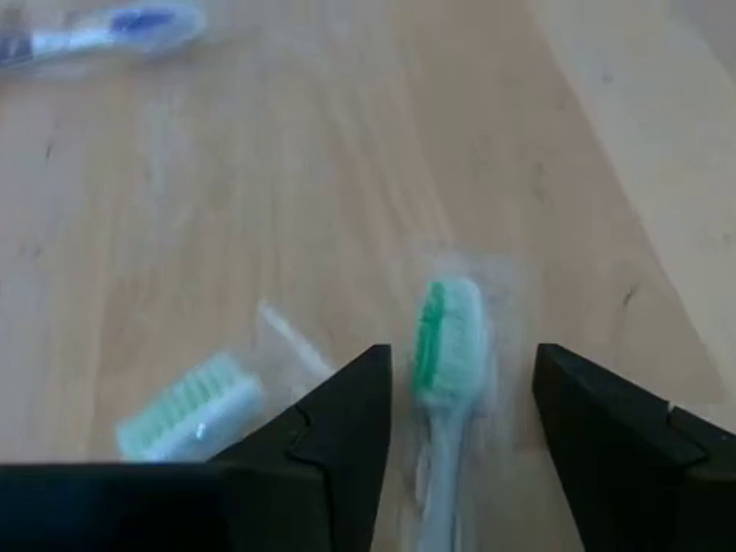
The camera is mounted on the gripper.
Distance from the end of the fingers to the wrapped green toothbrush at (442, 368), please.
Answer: ~8 mm.
